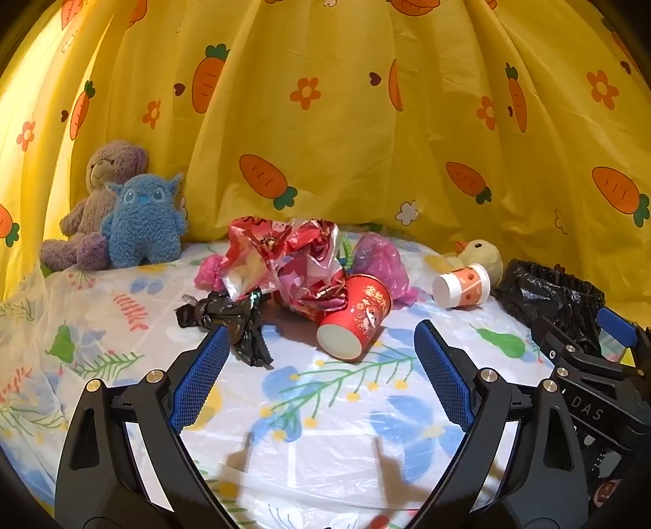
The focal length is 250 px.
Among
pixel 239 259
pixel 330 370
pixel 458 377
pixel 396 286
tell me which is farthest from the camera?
pixel 396 286

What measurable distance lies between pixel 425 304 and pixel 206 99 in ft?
2.027

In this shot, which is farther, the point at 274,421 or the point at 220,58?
the point at 220,58

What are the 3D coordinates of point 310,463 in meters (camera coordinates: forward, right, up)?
(0.138, -0.009, -0.151)

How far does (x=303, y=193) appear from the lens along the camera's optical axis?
22.49 inches

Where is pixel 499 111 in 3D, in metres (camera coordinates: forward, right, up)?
(0.433, 0.458, 0.383)

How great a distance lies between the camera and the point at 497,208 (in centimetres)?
54.5

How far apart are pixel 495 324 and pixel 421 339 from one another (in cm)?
31.4

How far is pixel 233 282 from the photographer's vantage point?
30.4 centimetres

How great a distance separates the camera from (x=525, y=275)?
308mm

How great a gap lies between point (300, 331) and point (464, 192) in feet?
2.018

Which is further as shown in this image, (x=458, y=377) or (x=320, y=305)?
(x=320, y=305)

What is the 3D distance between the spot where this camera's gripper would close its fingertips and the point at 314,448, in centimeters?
11.4

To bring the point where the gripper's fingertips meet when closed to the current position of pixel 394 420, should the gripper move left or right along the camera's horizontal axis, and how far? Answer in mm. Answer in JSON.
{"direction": "right", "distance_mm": 63}

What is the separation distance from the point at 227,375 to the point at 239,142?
0.482 m

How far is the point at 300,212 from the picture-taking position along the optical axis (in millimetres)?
584

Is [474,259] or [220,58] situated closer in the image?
[220,58]

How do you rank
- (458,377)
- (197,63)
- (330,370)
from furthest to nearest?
(197,63), (330,370), (458,377)

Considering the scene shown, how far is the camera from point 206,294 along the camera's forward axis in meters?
0.352

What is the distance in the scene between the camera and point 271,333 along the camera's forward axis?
11.23 inches

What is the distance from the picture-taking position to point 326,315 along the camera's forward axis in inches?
10.02

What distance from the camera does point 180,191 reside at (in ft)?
1.569

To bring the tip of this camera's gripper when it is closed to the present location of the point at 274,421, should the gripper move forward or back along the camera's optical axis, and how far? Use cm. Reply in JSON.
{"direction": "forward", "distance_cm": 4.2}

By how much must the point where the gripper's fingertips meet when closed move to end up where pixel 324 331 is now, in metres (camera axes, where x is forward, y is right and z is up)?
(0.115, 0.003, -0.039)

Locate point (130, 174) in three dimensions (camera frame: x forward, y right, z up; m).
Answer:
(0.461, -0.486, 0.214)

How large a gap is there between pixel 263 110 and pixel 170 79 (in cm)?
24.7

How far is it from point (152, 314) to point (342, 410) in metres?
0.278
